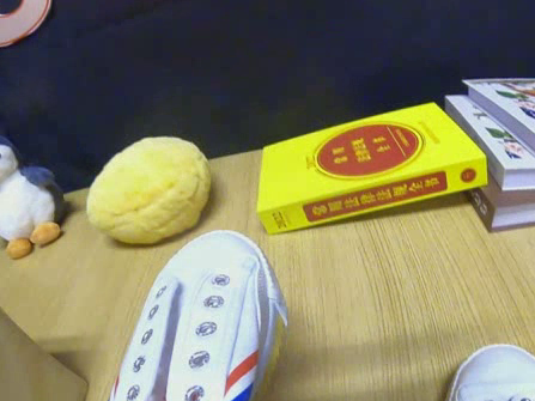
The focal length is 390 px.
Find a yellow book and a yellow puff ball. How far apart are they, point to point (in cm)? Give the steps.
Yellow book: pixel (366, 165), depth ≈ 41.5 cm
Yellow puff ball: pixel (149, 189), depth ≈ 44.9 cm
Gap in the image plane ≈ 25.1 cm
Depth gap = 44.9 - 41.5 = 3.4 cm
Straight-line distance = sqrt(gap in the image plane^2 + depth gap^2) = sqrt(25.1^2 + 3.4^2) = 25.3 cm
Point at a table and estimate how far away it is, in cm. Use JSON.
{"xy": [402, 311], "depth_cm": 31.6}
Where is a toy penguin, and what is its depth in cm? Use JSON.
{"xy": [13, 194], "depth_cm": 56.3}
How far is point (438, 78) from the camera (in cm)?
52.9
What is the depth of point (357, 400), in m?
0.270
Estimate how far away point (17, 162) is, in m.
0.568
